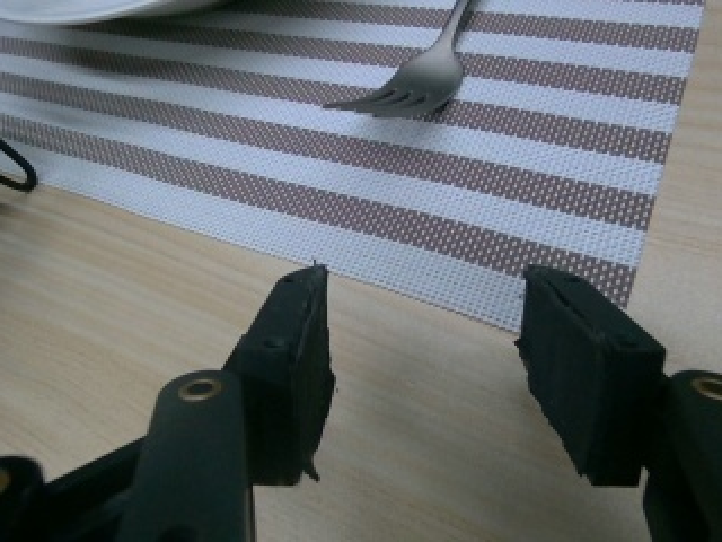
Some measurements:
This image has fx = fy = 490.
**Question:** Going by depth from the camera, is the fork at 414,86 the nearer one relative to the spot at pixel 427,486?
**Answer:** no

